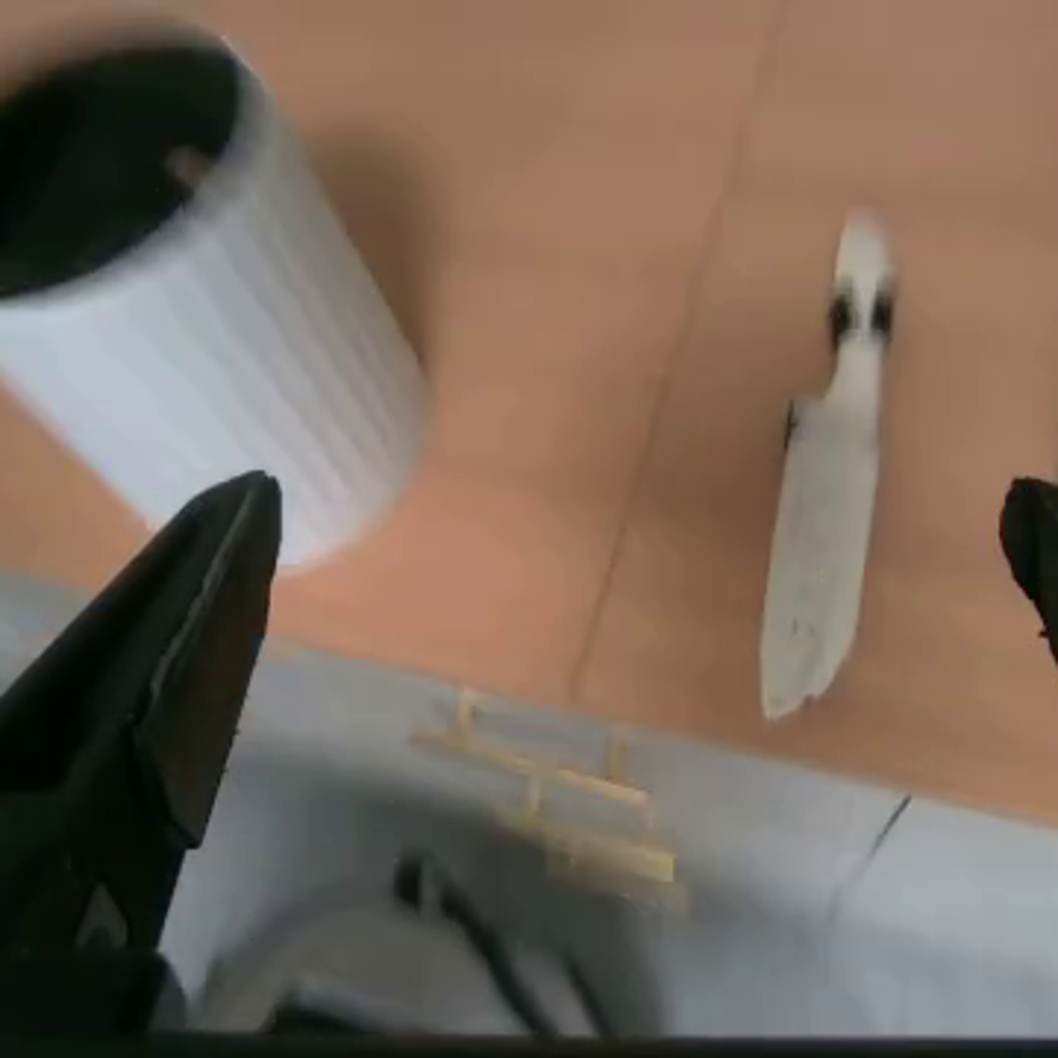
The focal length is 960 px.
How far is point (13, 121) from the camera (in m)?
0.388
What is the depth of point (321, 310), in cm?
40.2
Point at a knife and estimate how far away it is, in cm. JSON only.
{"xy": [824, 515], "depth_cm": 45.8}
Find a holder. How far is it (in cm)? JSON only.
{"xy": [160, 295], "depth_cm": 33.0}
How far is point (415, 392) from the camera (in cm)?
51.2
